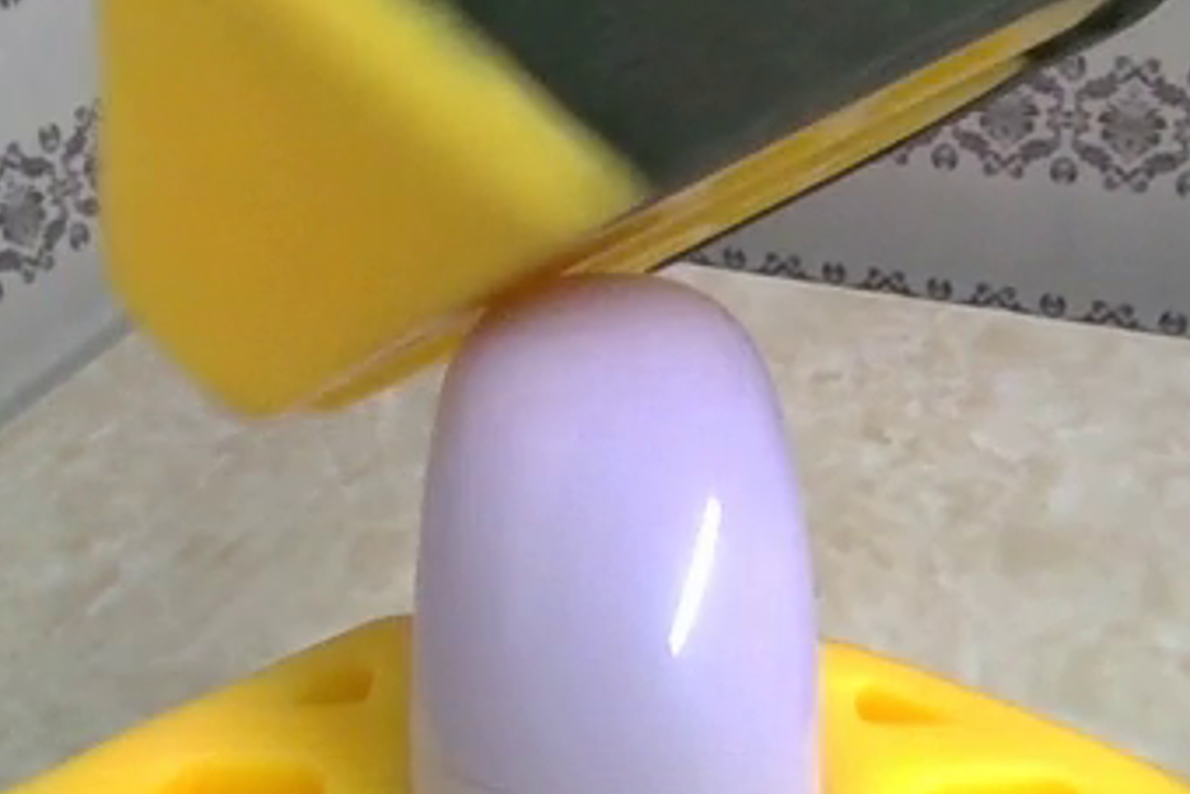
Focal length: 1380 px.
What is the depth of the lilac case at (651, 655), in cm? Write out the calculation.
True span ≈ 1.9 cm
Endpoints: (414, 655), (817, 655)
Span in pixels = 817 - 414 = 403 px
Depth = focal length · true span / span in pixels = 1380 · 1.9 / 403 = 6.5 cm
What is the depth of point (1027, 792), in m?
0.07
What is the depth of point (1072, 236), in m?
0.70
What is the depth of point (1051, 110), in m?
0.68
